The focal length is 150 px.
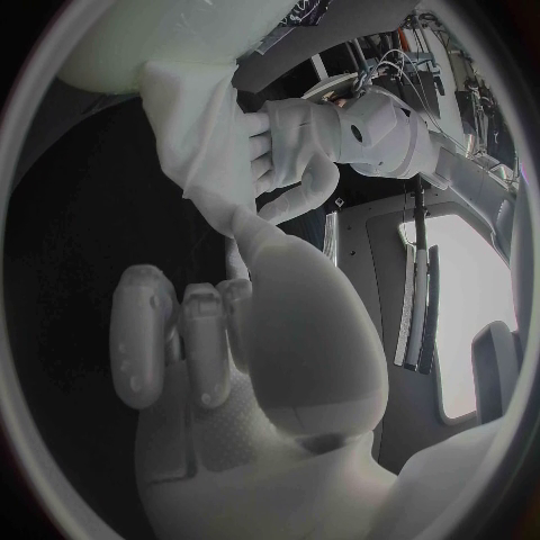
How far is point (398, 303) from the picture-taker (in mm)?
1264

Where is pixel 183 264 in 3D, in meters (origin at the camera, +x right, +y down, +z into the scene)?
(-0.312, -0.015, 0.528)

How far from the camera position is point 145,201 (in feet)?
1.306

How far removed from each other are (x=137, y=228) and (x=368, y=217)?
299.8 centimetres

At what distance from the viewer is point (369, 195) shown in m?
2.411

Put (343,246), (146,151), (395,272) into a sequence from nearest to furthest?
(146,151)
(395,272)
(343,246)

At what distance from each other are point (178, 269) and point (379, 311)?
1.847m

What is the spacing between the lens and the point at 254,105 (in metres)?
1.104

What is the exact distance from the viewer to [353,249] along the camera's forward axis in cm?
210.3

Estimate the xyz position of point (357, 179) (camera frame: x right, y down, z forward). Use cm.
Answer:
(173.3, -137.6, 236.3)

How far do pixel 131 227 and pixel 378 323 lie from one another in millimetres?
1972

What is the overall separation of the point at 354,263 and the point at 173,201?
218.9 centimetres

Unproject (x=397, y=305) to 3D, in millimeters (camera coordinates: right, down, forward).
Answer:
(1441, 311, 1262)

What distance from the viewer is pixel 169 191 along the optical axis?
473 mm

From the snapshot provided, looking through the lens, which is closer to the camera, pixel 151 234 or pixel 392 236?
pixel 151 234

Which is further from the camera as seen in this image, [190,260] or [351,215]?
[351,215]

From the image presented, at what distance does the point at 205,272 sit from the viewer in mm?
612

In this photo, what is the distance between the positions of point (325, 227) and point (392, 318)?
6.196 ft

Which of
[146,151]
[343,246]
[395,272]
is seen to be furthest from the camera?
[343,246]

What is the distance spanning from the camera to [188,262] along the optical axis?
545 millimetres

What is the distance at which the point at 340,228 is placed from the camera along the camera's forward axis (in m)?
2.556

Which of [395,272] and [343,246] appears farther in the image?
[343,246]

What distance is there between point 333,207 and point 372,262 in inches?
59.54
